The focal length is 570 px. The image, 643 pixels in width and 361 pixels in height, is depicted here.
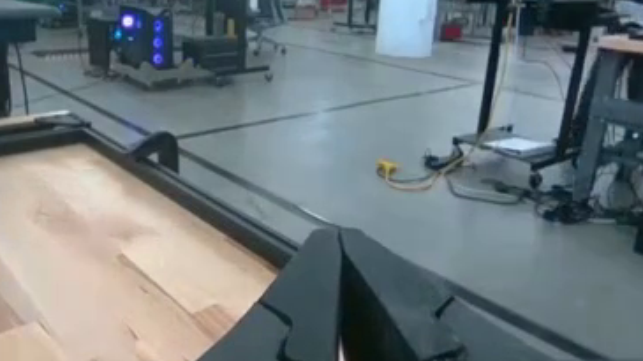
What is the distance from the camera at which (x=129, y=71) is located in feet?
17.003

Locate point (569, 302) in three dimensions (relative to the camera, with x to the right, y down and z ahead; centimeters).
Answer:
(92.7, 45.3, 224.0)

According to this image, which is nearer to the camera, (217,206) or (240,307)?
(240,307)

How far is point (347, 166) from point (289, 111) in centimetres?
122.9

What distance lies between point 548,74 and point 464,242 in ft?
10.580

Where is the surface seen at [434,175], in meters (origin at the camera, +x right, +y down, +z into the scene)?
(0.660, -0.036, 3.455)

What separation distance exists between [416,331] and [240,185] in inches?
120.64

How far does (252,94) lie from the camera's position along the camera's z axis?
5.050m

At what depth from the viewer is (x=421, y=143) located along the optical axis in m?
4.014

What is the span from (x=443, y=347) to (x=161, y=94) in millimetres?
5048

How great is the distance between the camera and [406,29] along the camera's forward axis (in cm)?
572.1

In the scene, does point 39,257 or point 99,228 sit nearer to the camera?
point 39,257

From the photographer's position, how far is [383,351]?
0.248 ft

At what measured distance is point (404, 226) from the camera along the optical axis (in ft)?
9.130

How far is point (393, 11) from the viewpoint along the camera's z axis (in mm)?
5691

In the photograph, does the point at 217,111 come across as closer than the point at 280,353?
No

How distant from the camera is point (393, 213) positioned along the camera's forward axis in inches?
114.36

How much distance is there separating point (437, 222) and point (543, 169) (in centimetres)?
108.5

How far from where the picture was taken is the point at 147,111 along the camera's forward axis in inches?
168.72

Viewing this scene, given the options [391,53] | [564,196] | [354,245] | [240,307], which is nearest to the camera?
[354,245]

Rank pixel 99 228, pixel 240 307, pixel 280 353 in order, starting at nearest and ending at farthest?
pixel 280 353
pixel 240 307
pixel 99 228

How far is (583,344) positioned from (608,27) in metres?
1.810

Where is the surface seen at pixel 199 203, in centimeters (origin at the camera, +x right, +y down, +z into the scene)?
(-12.7, 2.3, 59.0)
